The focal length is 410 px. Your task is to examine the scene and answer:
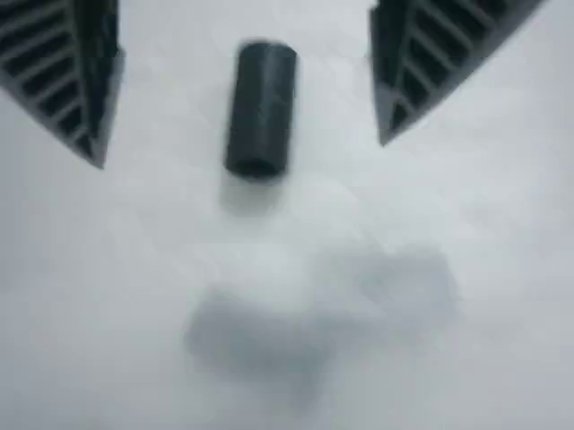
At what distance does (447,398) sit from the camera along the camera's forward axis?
0.24 meters

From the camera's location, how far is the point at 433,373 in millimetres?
244

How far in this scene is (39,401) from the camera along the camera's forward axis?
0.31 meters

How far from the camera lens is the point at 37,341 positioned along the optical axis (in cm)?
28.7

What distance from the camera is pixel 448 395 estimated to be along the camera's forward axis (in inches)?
9.63

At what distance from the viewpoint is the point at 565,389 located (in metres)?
0.23

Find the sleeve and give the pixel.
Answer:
[260,103]

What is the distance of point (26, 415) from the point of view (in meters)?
0.31
